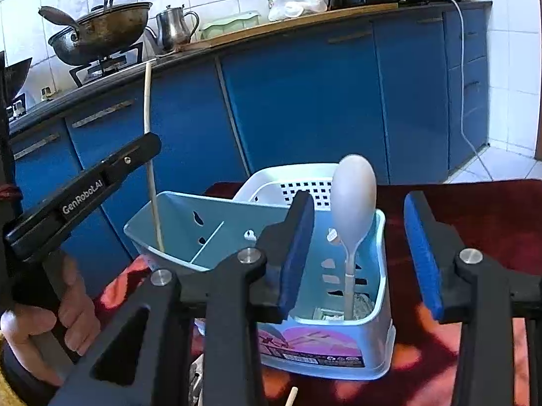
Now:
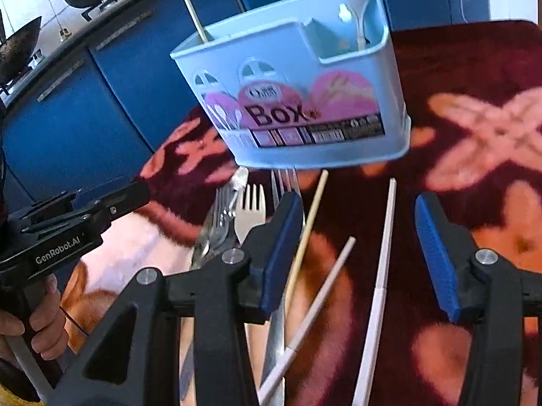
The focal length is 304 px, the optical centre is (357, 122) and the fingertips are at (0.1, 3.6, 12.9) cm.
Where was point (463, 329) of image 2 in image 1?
out of view
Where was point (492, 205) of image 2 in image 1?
out of view
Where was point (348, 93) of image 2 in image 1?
[327, 343]
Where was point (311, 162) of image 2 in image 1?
[279, 365]
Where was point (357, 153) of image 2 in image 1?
[331, 371]
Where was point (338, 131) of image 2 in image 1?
[312, 358]
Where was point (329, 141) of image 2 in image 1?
[300, 361]
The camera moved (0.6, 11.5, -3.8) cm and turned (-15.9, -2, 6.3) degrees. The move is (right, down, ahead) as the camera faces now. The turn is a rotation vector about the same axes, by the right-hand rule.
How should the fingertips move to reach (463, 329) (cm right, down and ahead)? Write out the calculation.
Match in image 1: out of view, so can't triangulate
Estimated depth ≈ 13.0 cm
Right of the camera ≈ 5.8 cm
Down from the camera ≈ 11.3 cm
Offset = (right, down, depth) - fingertips = (5.8, 11.3, 13.0) - (0.1, 3.6, 12.9) = (5.7, 7.7, 0.1) cm
Between the fingers? no
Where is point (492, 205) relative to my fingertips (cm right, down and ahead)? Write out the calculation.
Match in image 1: out of view, so can't triangulate
Estimated depth ≈ 19.0 cm
Right of the camera ≈ 9.3 cm
Down from the camera ≈ 5.8 cm
Offset = (right, down, depth) - fingertips = (9.3, 5.8, 19.0) - (0.1, 3.6, 12.9) = (9.2, 2.2, 6.1) cm
Between the fingers? no
